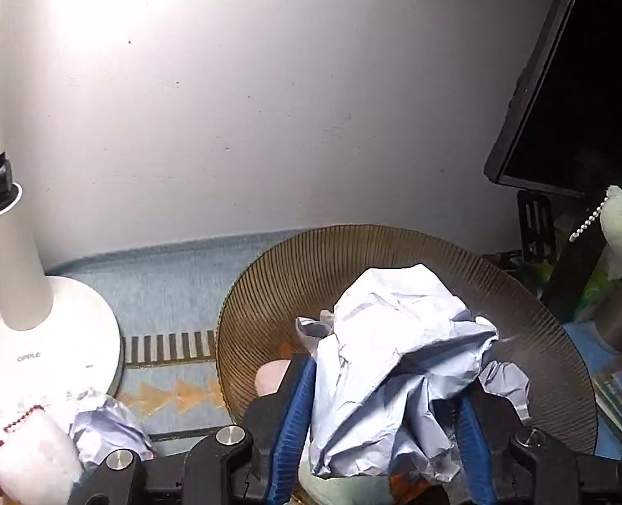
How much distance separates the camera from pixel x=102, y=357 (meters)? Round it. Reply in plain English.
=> The depth of pixel x=102, y=357 is 0.24 meters.
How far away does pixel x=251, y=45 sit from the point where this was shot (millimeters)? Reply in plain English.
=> Pixel x=251, y=45 lies at roughly 252 millimeters from the camera.
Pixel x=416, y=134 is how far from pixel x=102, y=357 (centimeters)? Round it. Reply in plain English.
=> Measured point to point, pixel x=102, y=357 and pixel x=416, y=134 are 33 centimeters apart.
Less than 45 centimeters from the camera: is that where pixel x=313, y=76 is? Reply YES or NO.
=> YES.
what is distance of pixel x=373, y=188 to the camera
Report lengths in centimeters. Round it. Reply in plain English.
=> Pixel x=373, y=188 appears at a camera distance of 37 centimeters.
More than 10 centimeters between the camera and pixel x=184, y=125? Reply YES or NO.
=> YES.
